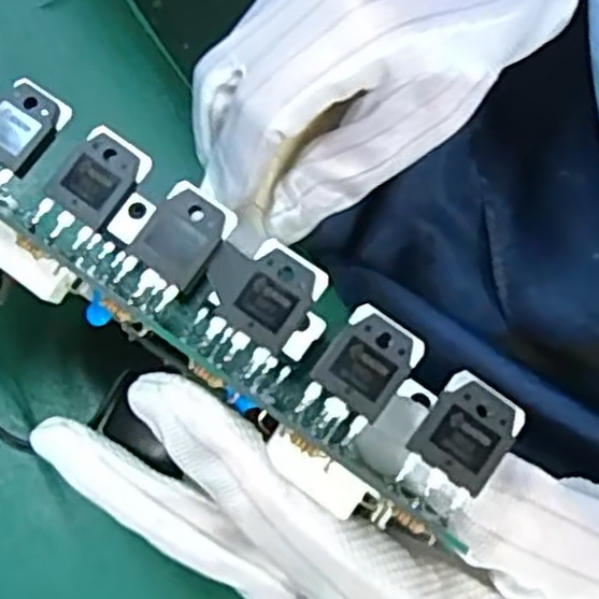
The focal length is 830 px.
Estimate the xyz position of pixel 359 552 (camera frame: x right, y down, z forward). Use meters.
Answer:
(0.012, 0.054, 0.184)

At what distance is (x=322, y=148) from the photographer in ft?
0.92

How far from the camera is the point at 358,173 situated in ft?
0.92

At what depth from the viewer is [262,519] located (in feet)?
0.58

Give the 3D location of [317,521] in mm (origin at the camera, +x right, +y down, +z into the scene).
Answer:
(3, 46, 179)

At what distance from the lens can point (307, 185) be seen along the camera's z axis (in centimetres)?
28.3

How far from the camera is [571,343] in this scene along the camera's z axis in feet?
1.14

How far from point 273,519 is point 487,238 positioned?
0.24 metres

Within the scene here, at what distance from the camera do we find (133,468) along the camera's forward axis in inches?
8.03

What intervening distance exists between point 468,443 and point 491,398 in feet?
0.03

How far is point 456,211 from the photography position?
392 mm

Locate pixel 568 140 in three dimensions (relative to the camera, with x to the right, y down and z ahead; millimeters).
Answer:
(114, -69, 371)

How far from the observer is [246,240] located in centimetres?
28.3

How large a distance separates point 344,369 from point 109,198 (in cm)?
6.0

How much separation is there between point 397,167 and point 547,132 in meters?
0.12

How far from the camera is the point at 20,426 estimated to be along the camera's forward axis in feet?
0.90
